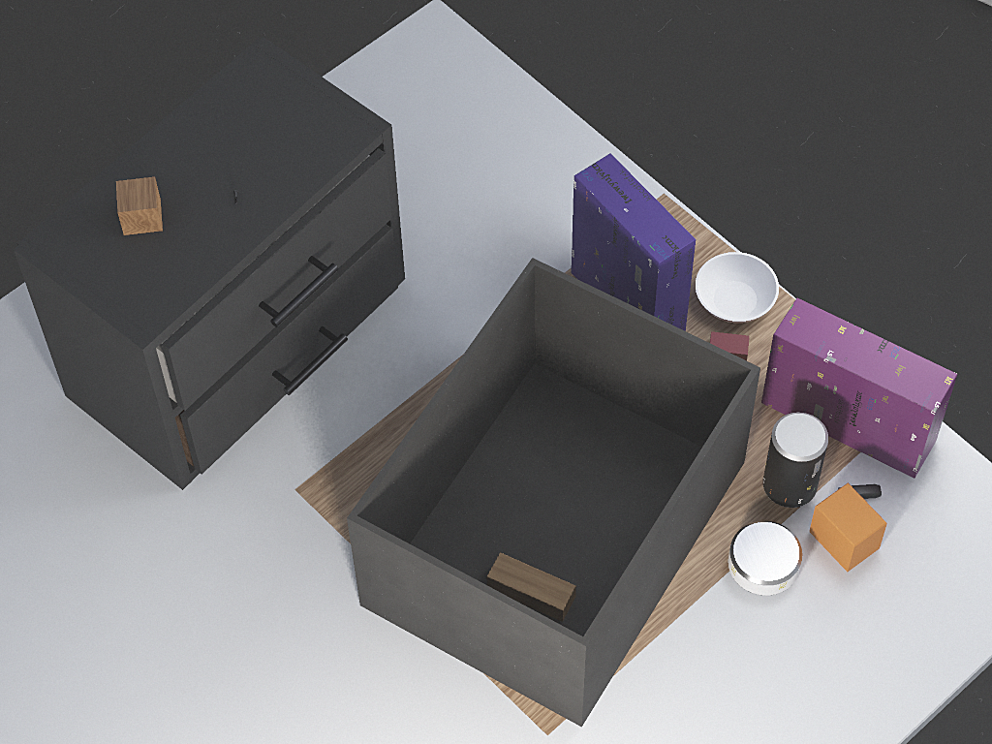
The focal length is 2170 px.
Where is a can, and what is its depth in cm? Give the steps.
Location: (764, 558)
Edge pixels: (765, 521), (765, 595)
Apparent size = 595 − 521 = 74 px
Actual size ≈ 8.8 cm
Distance = focal length × actual size / apparent size = 2170 × 8.8 / 74 = 258.1 cm
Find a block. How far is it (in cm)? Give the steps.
Location: (531, 586)
Edge pixels: (491, 569), (570, 604)
Apparent size = √((570 − 491)² + (604 − 569)²) = 86 px
Actual size ≈ 10.3 cm
Distance = focal length × actual size / apparent size = 2170 × 10.3 / 86 = 259.9 cm
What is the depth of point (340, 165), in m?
2.496
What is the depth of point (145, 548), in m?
2.596
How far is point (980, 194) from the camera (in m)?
3.956
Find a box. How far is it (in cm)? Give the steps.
Location: (857, 387)
Edge pixels: (771, 346), (940, 428)
Apparent size = √((940 − 771)² + (428 − 346)²) = 188 px
Actual size ≈ 22.0 cm
Distance = focal length × actual size / apparent size = 2170 × 22.0 / 188 = 253.9 cm
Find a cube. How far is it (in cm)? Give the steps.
Location: (139, 205)
Edge pixels: (136, 179), (142, 232)
Apparent size = √((142 − 136)² + (232 − 179)²) = 53 px
Actual size ≈ 6.0 cm
Distance = focal length × actual size / apparent size = 2170 × 6.0 / 53 = 245.7 cm
